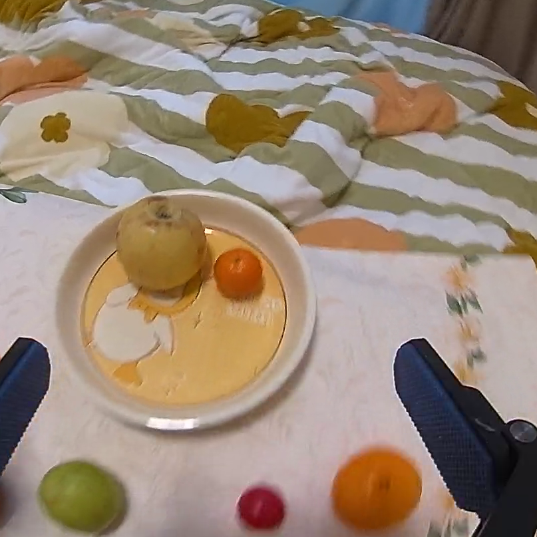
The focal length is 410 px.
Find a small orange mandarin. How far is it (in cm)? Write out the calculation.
Position in the image: (236, 270)
Edges: (214, 278), (262, 267)
Apparent span = sqrt((262 - 214)**2 + (278 - 267)**2) = 49 px
Real span ~ 3.7 cm
Depth = focal length * real span / apparent span = 410 * 3.7 / 49 = 31.0 cm
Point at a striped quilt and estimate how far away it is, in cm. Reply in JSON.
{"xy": [372, 138], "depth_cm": 73.8}
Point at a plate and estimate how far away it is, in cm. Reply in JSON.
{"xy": [180, 387], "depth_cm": 28.0}
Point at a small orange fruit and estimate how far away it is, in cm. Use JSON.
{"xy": [376, 489], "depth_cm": 19.3}
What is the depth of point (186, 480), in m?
0.241
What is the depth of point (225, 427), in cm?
26.5
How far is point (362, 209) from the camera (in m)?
0.620
